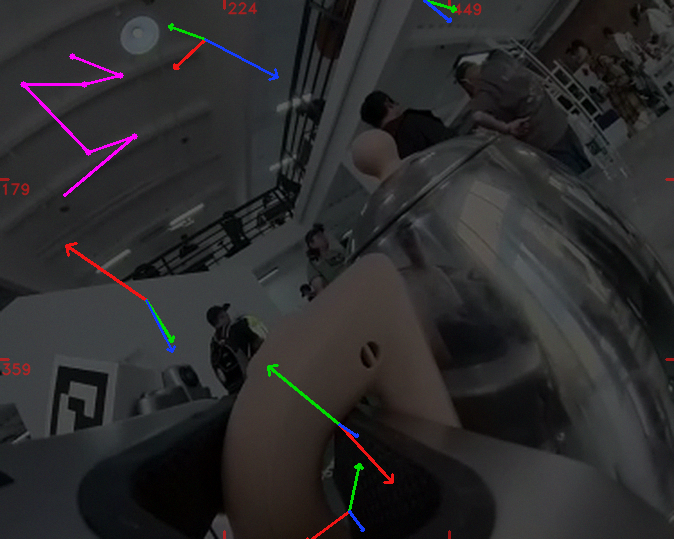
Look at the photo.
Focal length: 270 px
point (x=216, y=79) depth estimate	4.4 m
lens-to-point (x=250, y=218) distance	6.0 m
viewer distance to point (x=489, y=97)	1.3 m
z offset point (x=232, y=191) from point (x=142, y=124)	3.5 m
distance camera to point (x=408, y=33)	2.0 m
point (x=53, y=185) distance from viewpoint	3.5 m
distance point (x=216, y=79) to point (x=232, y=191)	3.8 m
